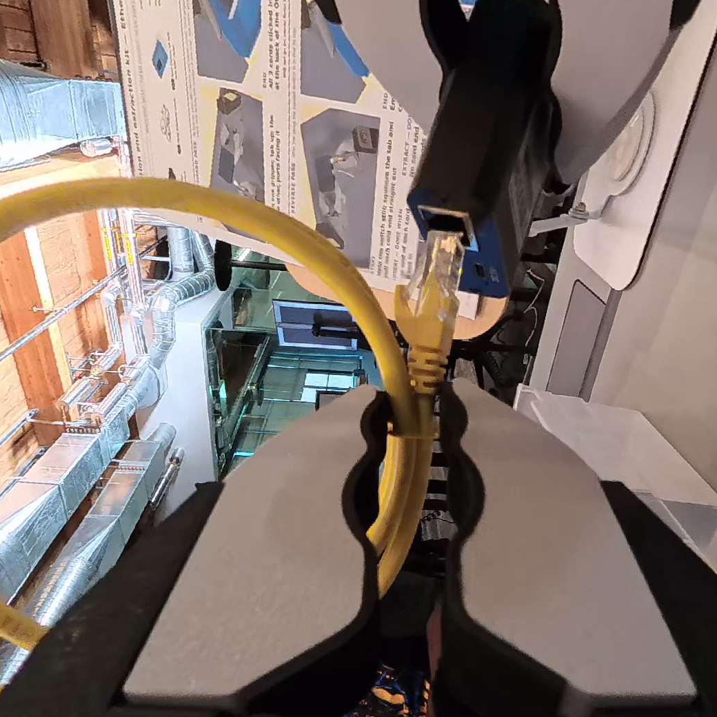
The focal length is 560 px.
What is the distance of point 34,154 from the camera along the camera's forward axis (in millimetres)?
3275

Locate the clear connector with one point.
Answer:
(438, 260)

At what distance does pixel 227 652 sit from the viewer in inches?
2.55

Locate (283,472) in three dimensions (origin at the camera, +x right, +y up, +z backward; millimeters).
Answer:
(-12, -21, -96)

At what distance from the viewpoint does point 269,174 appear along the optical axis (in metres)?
0.55

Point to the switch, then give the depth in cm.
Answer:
(485, 127), 12.8 cm

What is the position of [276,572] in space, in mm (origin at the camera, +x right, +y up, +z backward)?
(-11, -31, -76)

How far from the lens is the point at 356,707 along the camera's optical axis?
1.27m

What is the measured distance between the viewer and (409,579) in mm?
1283

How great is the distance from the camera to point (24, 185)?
11.742 feet

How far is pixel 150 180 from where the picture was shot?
0.12 metres

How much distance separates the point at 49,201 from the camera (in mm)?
120
